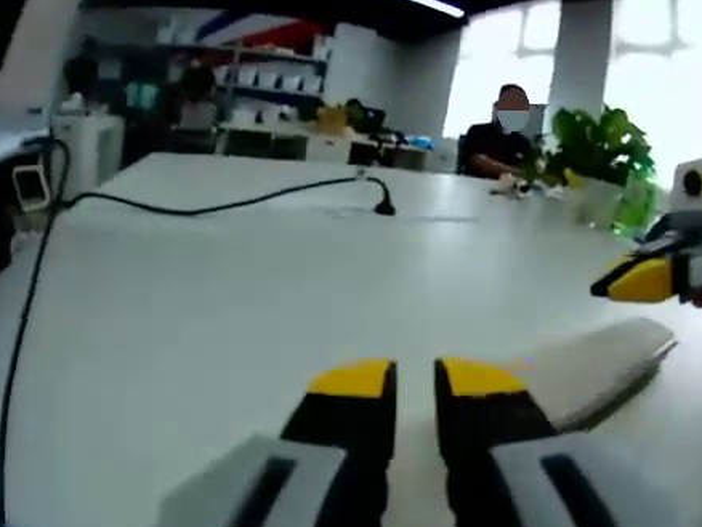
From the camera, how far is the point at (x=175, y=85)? 3.77 m
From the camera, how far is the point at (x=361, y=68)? 4.62 m
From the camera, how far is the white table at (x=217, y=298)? 0.26 m
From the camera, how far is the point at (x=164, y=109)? 3.30 m
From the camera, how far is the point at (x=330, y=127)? 2.85 m
